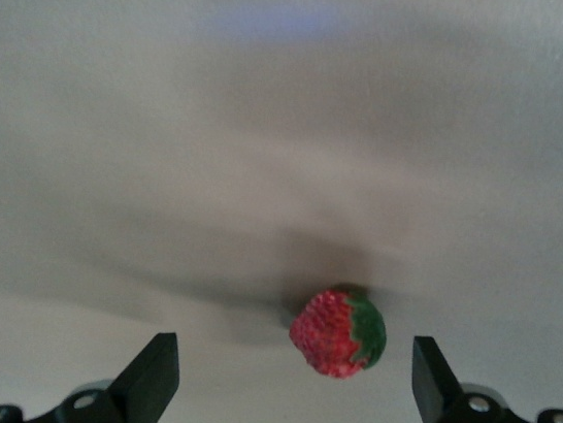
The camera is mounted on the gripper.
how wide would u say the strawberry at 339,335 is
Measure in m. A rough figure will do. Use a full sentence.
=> The real-world width of the strawberry at 339,335 is close to 0.03 m.
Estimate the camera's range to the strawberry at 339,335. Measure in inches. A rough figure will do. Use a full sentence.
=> The z-distance from the camera to the strawberry at 339,335 is 6 in.
